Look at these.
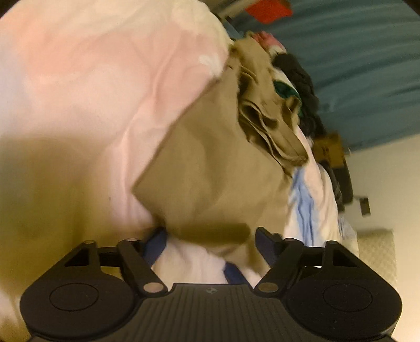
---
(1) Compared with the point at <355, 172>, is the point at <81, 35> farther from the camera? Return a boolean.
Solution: false
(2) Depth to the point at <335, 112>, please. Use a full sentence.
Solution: Measured from the camera, the point at <335, 112> is 1.34 metres away.
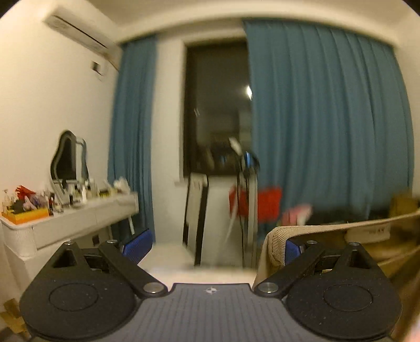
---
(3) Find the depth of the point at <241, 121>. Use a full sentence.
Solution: The camera is separated from the point at <241, 121> by 1.68 metres.
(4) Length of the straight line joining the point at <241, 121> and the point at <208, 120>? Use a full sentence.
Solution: The point at <208, 120> lies at a distance from the point at <241, 121> of about 0.31 metres.
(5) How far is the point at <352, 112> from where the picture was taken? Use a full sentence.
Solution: In this image, the depth of the point at <352, 112> is roughly 1.21 metres.
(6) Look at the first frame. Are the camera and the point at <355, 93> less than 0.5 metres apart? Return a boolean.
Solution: false
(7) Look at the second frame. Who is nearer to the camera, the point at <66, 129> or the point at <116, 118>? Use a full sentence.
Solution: The nearer to the camera, of the point at <66, 129> and the point at <116, 118>, is the point at <66, 129>.
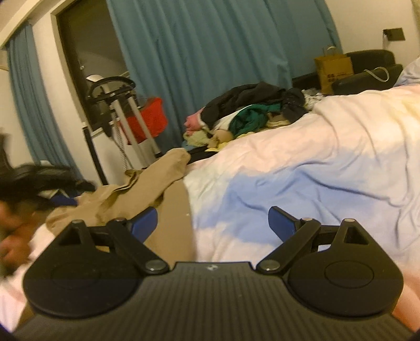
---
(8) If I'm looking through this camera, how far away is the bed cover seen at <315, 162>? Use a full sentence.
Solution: The bed cover seen at <315, 162> appears at a camera distance of 0.29 metres.
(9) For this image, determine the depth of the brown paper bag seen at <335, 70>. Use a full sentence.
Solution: Judging by eye, the brown paper bag seen at <335, 70> is 0.99 metres from the camera.
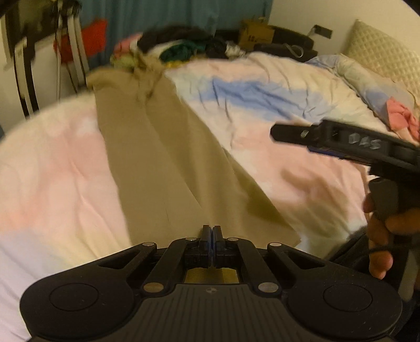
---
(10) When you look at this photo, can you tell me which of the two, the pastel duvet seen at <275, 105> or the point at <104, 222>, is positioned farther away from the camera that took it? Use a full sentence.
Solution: Of the two, the pastel duvet seen at <275, 105> and the point at <104, 222>, the farther is the pastel duvet seen at <275, 105>.
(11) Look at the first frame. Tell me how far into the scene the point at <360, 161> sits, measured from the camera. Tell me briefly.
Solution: The point at <360, 161> sits 1.45 metres from the camera.
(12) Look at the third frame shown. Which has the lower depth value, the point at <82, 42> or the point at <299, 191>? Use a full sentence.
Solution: Of the point at <82, 42> and the point at <299, 191>, the one in front from the camera's view is the point at <299, 191>.
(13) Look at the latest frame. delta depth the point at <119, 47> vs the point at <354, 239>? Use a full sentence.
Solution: The offset in depth of the point at <119, 47> relative to the point at <354, 239> is 0.70 metres.
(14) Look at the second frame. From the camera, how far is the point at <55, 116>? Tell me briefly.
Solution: The point at <55, 116> sits 1.02 metres from the camera.
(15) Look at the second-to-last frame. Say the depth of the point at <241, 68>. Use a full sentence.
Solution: The z-distance from the camera to the point at <241, 68> is 1.24 metres.
